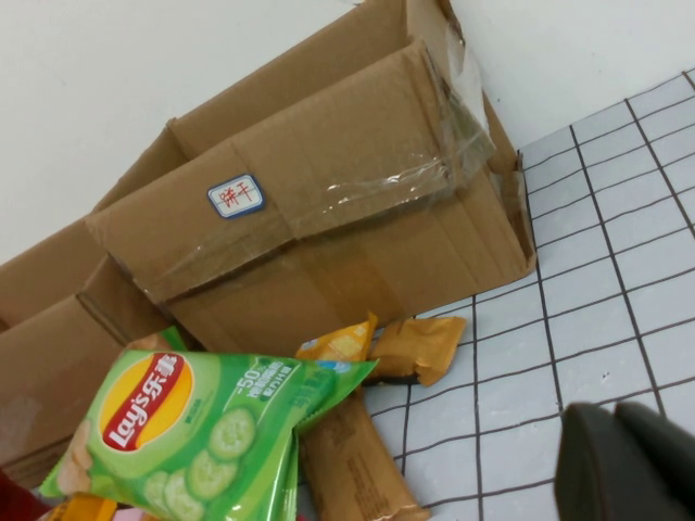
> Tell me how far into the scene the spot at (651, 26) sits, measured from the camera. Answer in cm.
53.9 centimetres
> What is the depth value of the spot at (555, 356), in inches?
15.6 inches
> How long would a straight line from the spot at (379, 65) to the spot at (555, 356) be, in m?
0.199 metres
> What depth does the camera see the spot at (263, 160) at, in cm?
40.6 centimetres
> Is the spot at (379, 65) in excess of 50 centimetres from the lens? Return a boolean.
False
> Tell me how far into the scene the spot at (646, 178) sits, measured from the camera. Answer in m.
0.480 metres
